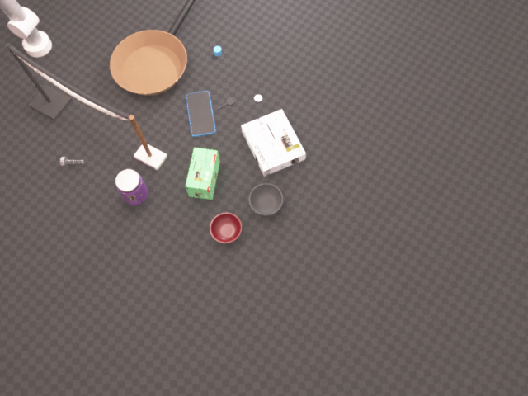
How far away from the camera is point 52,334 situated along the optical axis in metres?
1.360

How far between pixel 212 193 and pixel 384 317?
0.575 meters

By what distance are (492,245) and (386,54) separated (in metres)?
0.675

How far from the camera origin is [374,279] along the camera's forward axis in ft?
4.577

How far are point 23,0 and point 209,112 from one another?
0.798 metres

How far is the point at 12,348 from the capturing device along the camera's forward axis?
1.349 m

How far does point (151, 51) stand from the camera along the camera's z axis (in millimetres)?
1687

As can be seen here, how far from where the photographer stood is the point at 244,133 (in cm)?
153.5

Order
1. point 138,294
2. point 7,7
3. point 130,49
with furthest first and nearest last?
point 130,49 > point 7,7 > point 138,294

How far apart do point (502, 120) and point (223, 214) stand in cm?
88.0

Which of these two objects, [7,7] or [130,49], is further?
[130,49]

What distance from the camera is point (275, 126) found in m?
1.535

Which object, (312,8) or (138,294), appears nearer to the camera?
(138,294)

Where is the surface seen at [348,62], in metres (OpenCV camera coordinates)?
(0.268, -0.430, 1.659)

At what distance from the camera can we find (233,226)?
145.6 cm

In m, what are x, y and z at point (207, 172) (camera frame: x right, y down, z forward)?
(-0.156, -0.069, 1.445)

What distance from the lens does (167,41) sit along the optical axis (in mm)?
1678
